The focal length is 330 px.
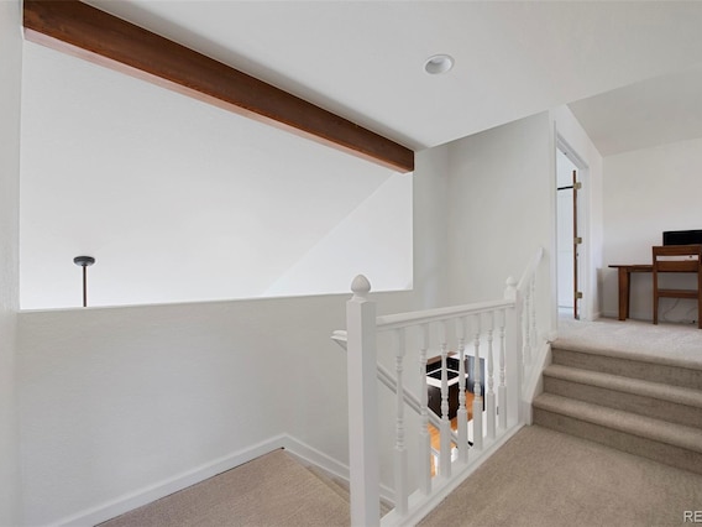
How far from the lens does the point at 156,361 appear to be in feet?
5.57

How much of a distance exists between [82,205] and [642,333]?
178 inches

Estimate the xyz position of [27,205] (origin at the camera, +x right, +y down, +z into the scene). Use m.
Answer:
(-1.94, -0.35, 2.10)

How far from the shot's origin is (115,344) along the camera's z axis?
1597 millimetres

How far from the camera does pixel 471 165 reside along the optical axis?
344 cm

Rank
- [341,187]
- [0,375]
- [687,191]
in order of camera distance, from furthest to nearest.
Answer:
[687,191], [341,187], [0,375]

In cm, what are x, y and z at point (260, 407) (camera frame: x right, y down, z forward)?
(-55, 88, 204)

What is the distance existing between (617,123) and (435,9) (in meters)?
3.26

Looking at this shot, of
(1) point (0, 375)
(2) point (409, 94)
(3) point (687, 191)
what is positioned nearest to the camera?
(1) point (0, 375)

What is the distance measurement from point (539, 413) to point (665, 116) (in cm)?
336

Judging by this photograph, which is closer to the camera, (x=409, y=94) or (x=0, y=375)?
(x=0, y=375)

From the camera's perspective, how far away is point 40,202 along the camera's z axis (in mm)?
2101

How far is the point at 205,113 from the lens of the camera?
2.04m

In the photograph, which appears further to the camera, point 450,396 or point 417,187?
point 450,396

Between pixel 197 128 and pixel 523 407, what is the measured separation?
278cm

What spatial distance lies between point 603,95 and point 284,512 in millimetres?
4014

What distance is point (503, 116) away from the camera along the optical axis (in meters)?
2.26

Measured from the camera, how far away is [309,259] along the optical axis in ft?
12.4

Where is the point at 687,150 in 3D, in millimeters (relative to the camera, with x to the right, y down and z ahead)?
(4030, -1353, 3710)

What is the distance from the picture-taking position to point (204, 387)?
1844 millimetres

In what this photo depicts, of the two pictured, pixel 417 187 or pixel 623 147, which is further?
pixel 623 147

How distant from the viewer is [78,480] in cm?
150

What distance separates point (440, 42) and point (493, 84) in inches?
21.0
